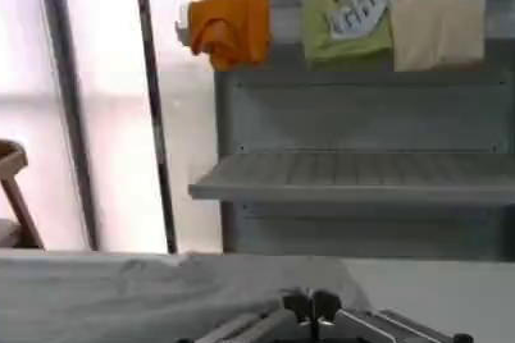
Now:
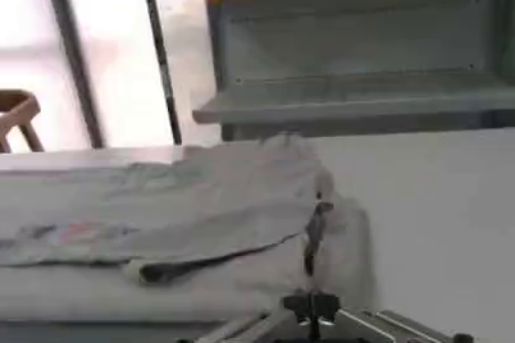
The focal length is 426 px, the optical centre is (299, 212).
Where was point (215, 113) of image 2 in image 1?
[214, 188]
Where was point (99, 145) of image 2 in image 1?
[89, 201]
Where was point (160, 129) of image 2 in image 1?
[156, 190]
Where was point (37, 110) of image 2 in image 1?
[24, 164]
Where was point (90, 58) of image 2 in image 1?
[88, 117]
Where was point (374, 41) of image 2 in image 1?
[391, 117]
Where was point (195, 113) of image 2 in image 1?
[191, 187]
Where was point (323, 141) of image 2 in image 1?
[345, 267]
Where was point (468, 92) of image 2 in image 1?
[497, 183]
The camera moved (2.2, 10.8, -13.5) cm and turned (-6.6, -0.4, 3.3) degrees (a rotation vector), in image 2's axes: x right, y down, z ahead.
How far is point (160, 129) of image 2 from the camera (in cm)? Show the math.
In image 1: (156, 190)
Lens distortion: small
Corrected for the turn = (156, 190) rotated by (6.6, 0.4, -3.3) degrees = (155, 149)
Shift in y = 149 - 129 = 20 px
Pixels from centre = 149 - 212 = -63 px
Depth = (focal length × move down - pixels from centre × move ahead) / shift = (426 × 10.8 - (-63) × (-13.5)) / 20 = (4600.8 - 850.5) / 20 = 3750.3 / 20 = 187.5 cm
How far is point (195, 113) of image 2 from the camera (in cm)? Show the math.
In image 1: (191, 187)
Lens distortion: small
Corrected for the turn = (191, 187) rotated by (6.6, 0.4, -3.3) degrees = (190, 144)
Shift in y = 144 - 113 = 31 px
Pixels from centre = 144 - 212 = -68 px
Depth = (focal length × move down - pixels from centre × move ahead) / shift = (426 × 10.8 - (-68) × (-13.5)) / 31 = (4600.8 - 918) / 31 = 3682.8 / 31 = 118.8 cm
